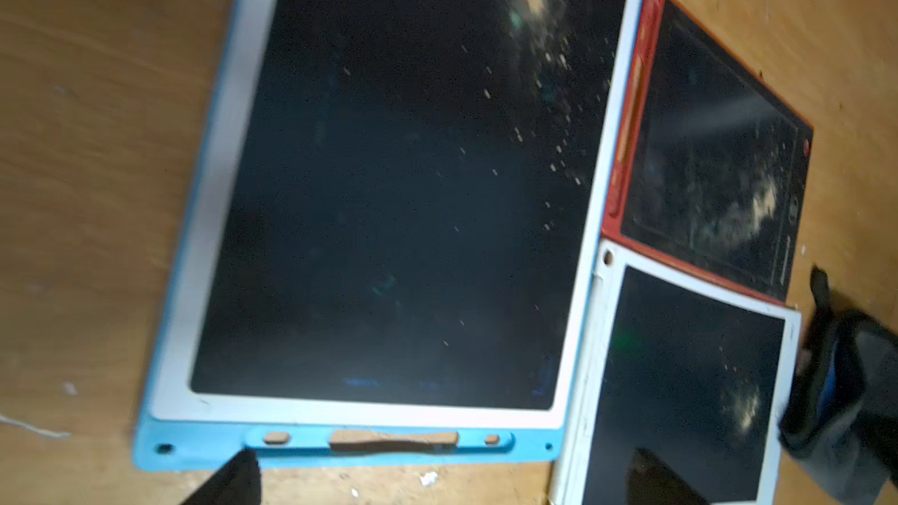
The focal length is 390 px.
In a horizontally flipped copy of this photo, which side would the tablet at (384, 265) be on compared with the thin pale scratch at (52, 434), right or left?
Answer:
Left
If a cloth were dragged sideways across the view toward the right, which would be the final one it met, the thin pale scratch or the tablet?
Answer:
The tablet
